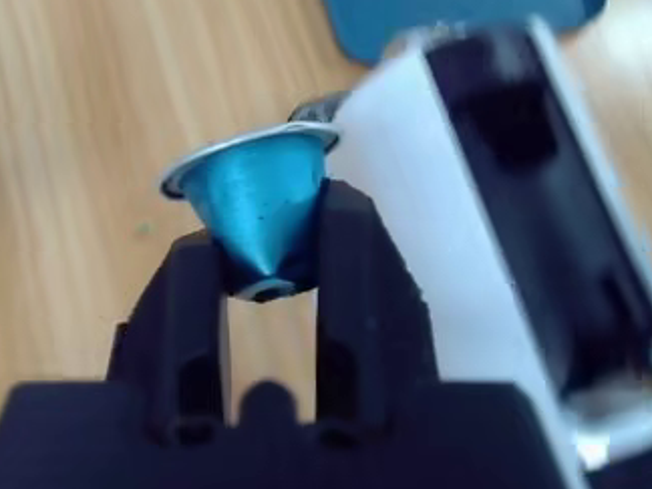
est. distance point column 596, row 359 to the small blue capsule at column 252, row 206 (metres) ... 0.162
est. distance point column 612, row 232 to point column 572, row 67 (metres) ... 0.324
est. distance point column 69, row 314 to point column 292, row 91 (metres) ... 0.233
est. distance point column 39, row 349 to point column 276, row 63 (metres) ... 0.274
the small blue capsule at column 252, row 206 depth from viewpoint (metres) ... 0.104
distance from camera to point column 69, row 314 (metres) ... 0.392
point column 572, row 67 depth value (metres) ... 0.509
point column 596, row 359 depth (from camera) (metres) ... 0.217
